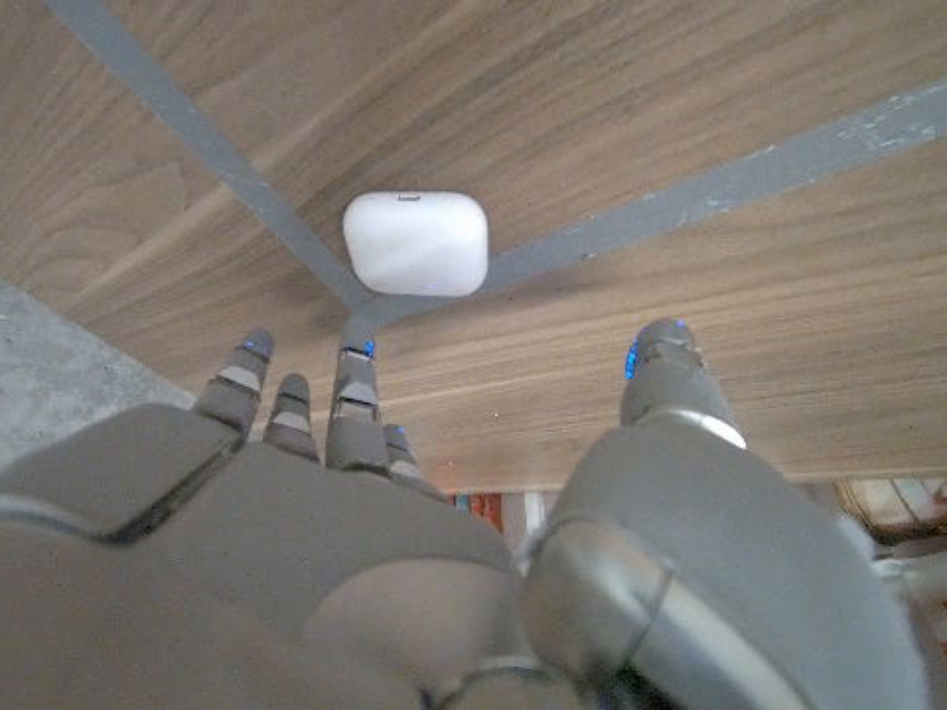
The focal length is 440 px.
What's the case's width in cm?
About 3.9 centimeters
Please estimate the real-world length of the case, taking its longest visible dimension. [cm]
About 5.8 centimeters
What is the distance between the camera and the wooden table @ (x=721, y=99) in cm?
About 13.1 centimeters
